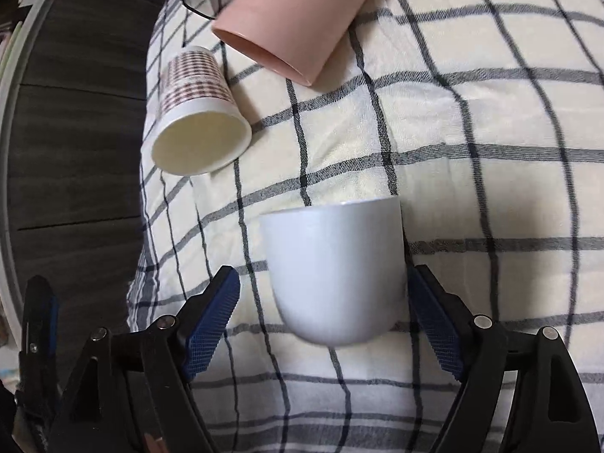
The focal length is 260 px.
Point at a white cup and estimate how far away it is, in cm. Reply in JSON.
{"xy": [337, 273], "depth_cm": 9.5}
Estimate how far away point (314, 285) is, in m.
0.097
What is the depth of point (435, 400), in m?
0.133
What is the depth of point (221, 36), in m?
0.137
